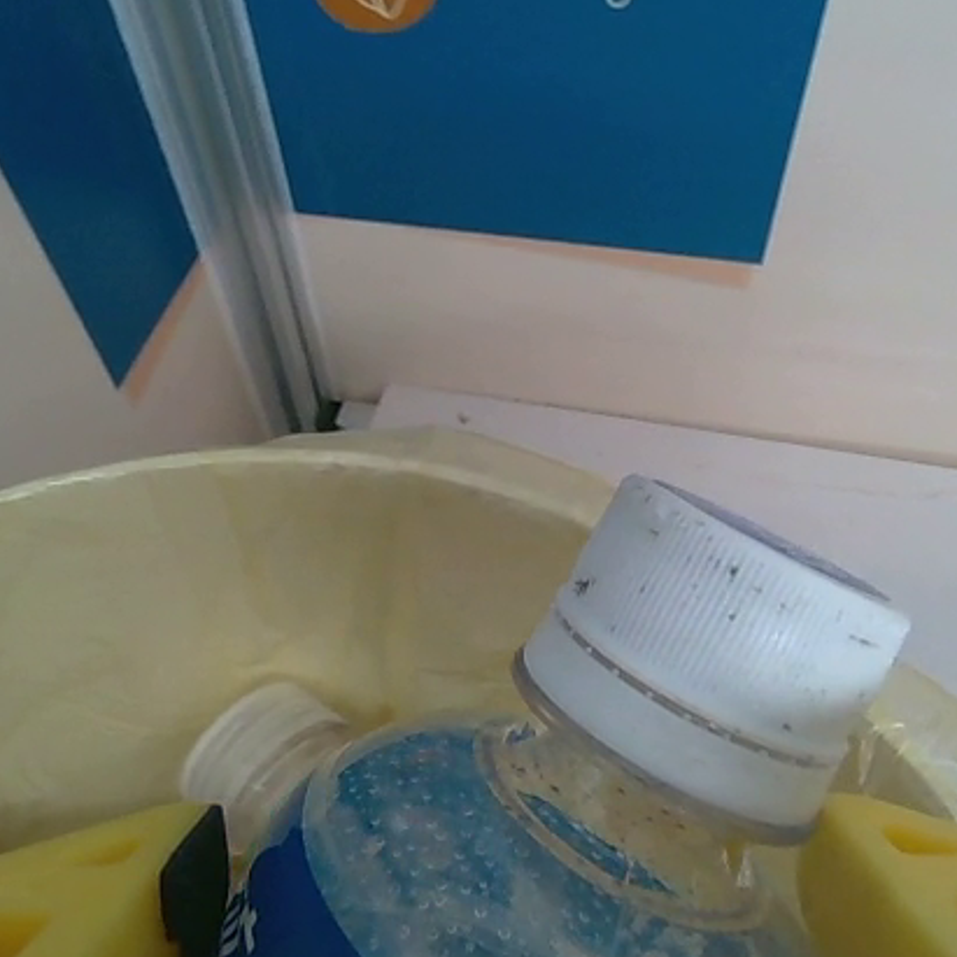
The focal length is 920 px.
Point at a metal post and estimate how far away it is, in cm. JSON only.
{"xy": [227, 180], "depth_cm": 46.3}
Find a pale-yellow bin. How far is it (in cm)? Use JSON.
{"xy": [98, 520], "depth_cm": 18.4}
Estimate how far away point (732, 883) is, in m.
0.08
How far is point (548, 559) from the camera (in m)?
0.17
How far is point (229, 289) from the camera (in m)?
0.50
